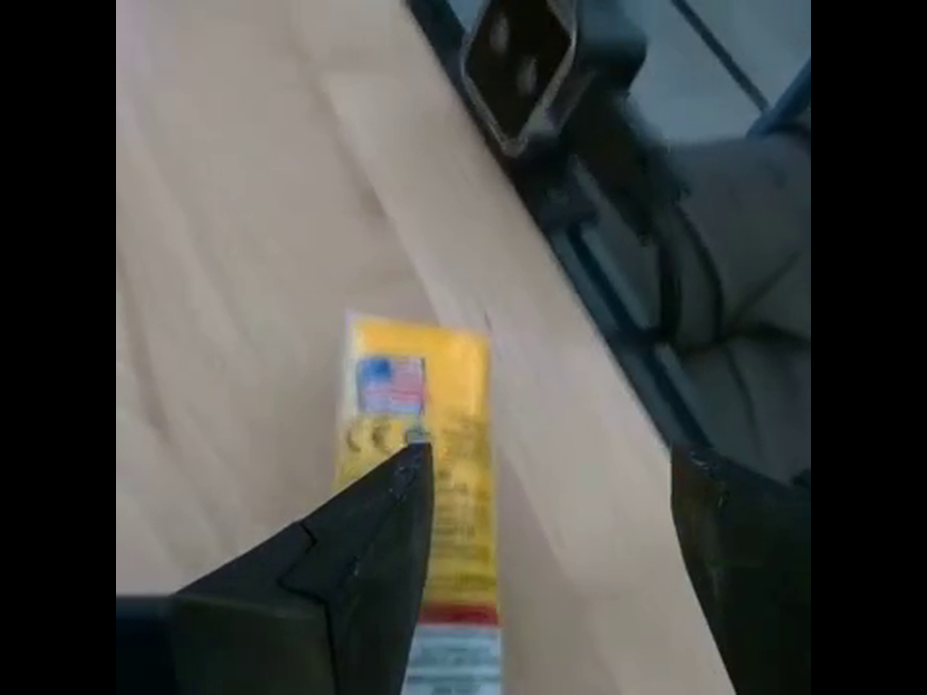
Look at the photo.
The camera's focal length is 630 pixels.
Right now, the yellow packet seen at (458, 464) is 2.7 cm from the gripper tips.
